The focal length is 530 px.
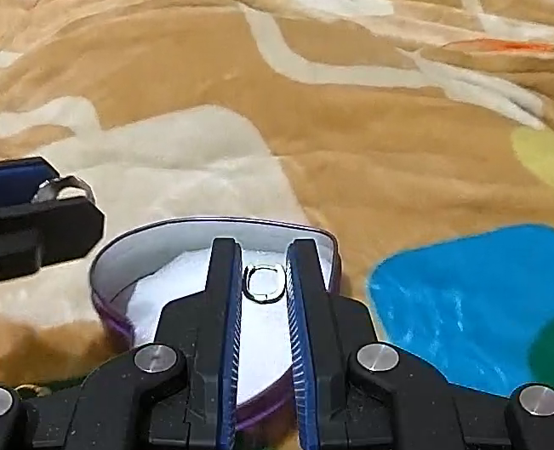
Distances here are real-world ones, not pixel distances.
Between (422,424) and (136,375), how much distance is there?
43 mm

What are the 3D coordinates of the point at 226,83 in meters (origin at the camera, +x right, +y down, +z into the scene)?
(-0.031, -0.086, 0.314)

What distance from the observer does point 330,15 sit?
0.508 meters

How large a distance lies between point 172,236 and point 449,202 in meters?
0.132

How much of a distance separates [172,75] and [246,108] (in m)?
0.056

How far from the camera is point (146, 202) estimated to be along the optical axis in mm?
277

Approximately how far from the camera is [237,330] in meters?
0.093

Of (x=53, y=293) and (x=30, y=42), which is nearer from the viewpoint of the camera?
(x=53, y=293)

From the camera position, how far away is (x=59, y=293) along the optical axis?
0.236m

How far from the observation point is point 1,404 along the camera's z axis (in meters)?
0.068

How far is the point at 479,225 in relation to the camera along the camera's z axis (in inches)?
9.41

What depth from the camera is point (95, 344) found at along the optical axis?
0.216 meters

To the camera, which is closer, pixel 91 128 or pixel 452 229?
pixel 452 229

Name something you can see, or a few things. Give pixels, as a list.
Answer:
- small ring [263,286]

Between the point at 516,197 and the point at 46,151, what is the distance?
0.902ft

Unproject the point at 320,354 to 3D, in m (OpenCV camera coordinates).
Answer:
(0.007, 0.022, 0.086)

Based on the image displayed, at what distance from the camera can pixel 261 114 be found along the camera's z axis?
0.998 ft

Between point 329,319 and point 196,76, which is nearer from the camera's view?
point 329,319
